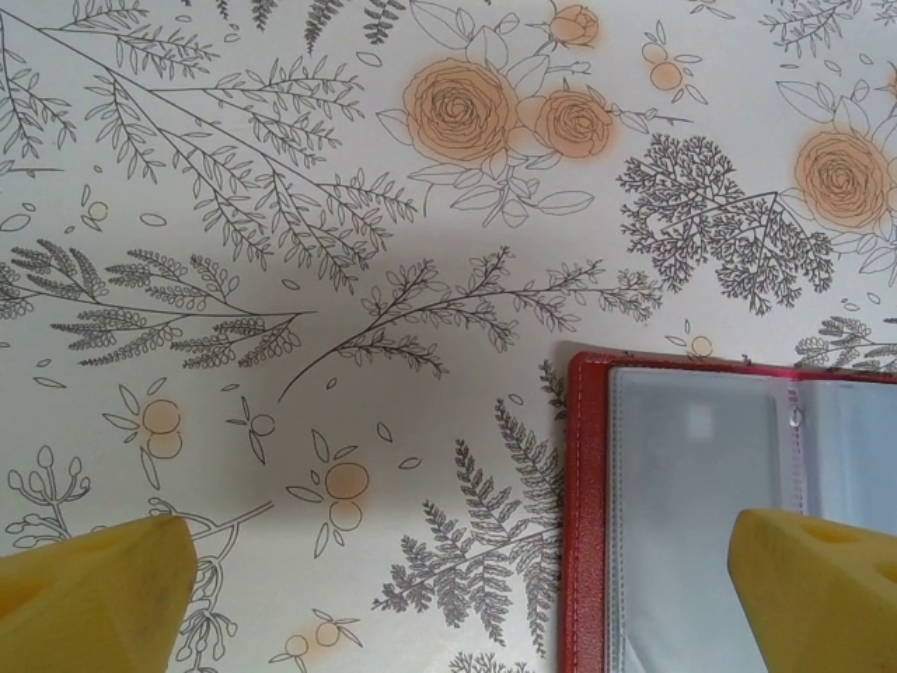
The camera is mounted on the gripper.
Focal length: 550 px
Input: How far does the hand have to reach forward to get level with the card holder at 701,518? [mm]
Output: 55mm
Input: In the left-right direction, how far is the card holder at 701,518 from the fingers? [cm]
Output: 7.4cm to the right
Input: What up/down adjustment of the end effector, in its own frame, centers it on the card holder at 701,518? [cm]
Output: 5.0cm down
